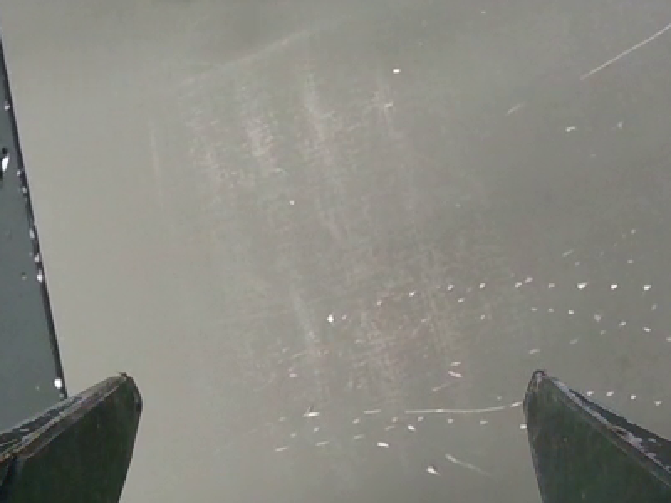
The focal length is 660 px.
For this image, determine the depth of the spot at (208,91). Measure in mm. 317 millimetres
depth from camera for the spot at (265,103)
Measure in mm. 308 millimetres
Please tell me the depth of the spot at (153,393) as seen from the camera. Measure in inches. 11.6 inches
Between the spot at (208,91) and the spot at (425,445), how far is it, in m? 0.190 metres
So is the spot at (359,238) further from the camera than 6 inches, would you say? yes
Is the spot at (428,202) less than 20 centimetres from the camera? no
